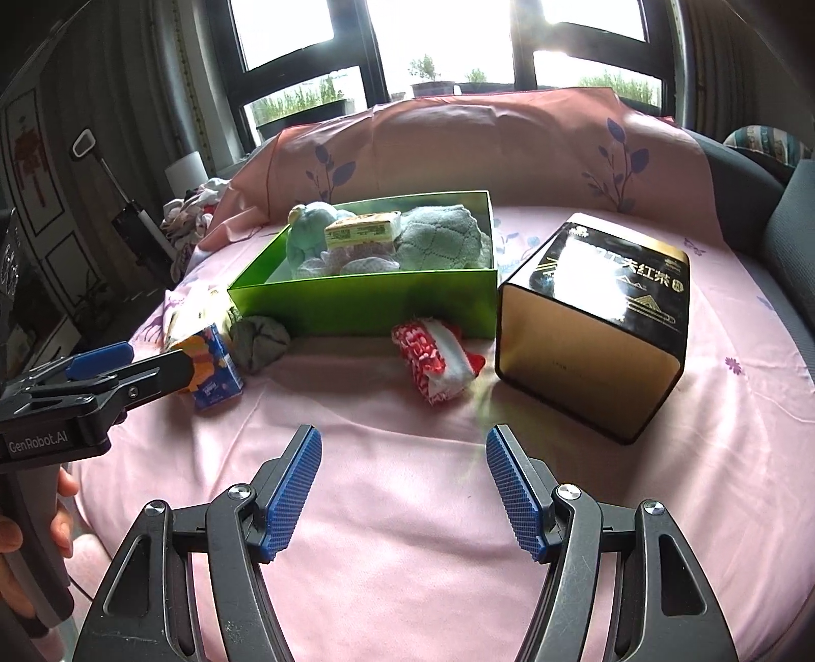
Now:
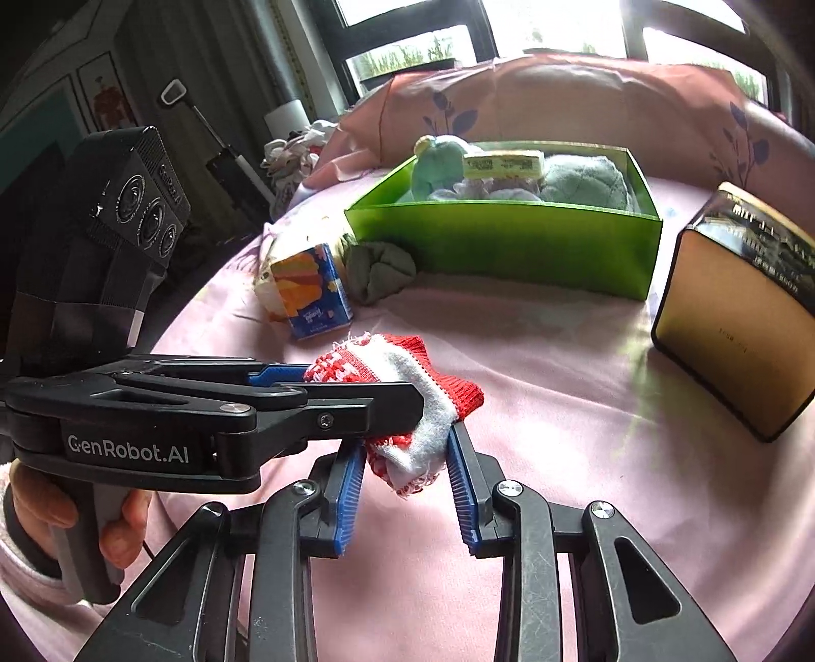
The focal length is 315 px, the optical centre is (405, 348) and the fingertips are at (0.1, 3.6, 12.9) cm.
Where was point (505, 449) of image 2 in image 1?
[367, 485]
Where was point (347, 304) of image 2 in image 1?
[237, 375]
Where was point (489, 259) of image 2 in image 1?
[353, 321]
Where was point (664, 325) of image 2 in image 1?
[506, 363]
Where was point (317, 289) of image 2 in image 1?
[210, 366]
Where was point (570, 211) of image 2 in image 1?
[413, 275]
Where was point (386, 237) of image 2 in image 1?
[264, 311]
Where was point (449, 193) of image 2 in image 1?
[317, 262]
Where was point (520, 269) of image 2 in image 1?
[379, 328]
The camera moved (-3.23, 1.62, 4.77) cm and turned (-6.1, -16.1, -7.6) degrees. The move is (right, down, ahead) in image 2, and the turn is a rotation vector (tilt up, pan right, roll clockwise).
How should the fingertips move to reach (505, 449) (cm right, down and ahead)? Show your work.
In image 1: (367, 485)
Lens distortion: too large to triangulate
Depth by eye ≈ 15.4 cm
Right of the camera ≈ 5.3 cm
Down from the camera ≈ 5.3 cm
Offset = (right, down, depth) - fingertips = (5.3, 5.3, 15.4) - (0.1, 3.6, 12.9) = (5.2, 1.7, 2.5) cm
Would the fingertips close on that exact spot? no
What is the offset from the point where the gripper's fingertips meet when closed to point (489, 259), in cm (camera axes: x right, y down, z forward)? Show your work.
In image 1: (353, 321)
Lens distortion: too large to triangulate
Depth by eye ≈ 24.0 cm
Right of the camera ≈ 6.8 cm
Down from the camera ≈ -7.2 cm
Offset = (right, down, depth) - fingertips = (6.8, -7.2, 24.0) - (0.1, 3.6, 12.9) = (6.7, -10.8, 11.1) cm
Would the fingertips close on that exact spot? no
